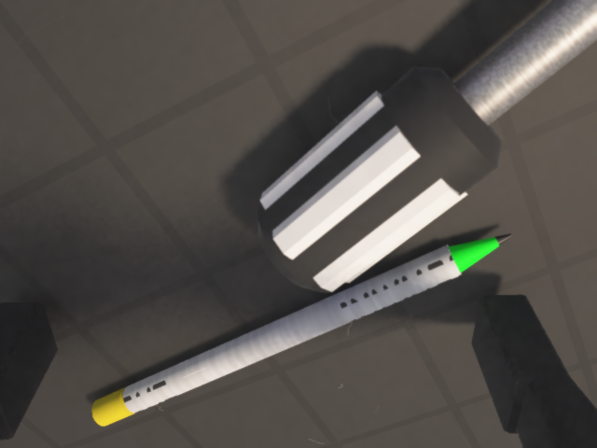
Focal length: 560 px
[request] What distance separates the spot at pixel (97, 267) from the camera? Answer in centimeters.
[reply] about 12.6 centimeters
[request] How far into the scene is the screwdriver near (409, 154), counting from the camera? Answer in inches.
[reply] about 3.4 inches
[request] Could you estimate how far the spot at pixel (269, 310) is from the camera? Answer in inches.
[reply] about 5.3 inches
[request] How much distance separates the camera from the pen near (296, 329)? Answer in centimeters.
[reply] about 12.8 centimeters
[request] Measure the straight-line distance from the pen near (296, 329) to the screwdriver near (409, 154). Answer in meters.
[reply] about 0.057 meters
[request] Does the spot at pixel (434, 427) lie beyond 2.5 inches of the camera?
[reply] yes
